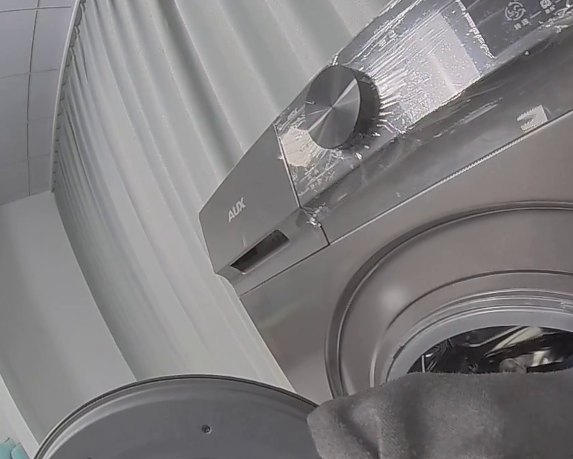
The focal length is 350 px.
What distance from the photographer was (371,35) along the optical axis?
224 mm

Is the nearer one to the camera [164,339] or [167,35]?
[167,35]

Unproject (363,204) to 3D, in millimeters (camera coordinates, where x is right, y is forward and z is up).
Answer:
(57, 263, 19)

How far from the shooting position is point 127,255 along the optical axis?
2.385 m

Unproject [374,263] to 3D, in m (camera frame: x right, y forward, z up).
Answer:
(0.072, 0.288, -0.029)

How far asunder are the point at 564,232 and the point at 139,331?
2992mm

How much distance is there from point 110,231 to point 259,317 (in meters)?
2.423

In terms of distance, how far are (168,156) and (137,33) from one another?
0.640 m

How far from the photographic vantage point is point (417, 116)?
202 millimetres

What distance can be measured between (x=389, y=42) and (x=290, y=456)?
0.388 metres

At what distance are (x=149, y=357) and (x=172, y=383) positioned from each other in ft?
8.976

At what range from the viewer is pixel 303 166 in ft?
0.968

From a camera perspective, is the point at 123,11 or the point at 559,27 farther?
the point at 123,11

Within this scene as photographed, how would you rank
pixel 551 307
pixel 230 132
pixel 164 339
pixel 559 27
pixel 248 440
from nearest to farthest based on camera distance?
pixel 559 27, pixel 551 307, pixel 248 440, pixel 230 132, pixel 164 339

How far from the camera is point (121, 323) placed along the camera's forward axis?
3.121 meters

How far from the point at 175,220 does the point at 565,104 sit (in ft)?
5.449

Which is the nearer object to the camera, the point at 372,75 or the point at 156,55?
the point at 372,75

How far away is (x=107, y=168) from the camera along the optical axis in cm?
226.6

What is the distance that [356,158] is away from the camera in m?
0.247

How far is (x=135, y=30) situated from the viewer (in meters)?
1.602

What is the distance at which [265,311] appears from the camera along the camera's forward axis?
430 millimetres

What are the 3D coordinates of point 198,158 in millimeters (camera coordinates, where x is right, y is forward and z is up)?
(-336, 1374, 263)

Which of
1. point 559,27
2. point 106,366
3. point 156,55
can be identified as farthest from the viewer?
point 106,366
